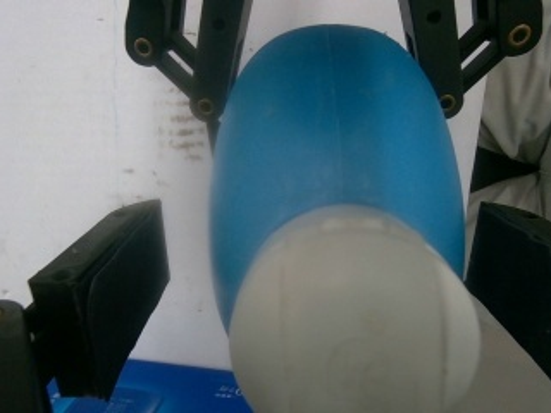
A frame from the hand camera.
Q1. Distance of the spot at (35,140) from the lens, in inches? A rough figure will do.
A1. 13

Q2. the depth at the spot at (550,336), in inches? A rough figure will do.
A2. 3

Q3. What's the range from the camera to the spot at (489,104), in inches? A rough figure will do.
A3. 17

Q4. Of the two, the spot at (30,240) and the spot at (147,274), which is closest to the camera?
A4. spot at (147,274)

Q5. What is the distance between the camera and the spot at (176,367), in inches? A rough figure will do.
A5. 14

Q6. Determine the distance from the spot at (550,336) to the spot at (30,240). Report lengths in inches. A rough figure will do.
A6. 15

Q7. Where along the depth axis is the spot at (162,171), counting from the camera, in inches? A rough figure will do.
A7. 13

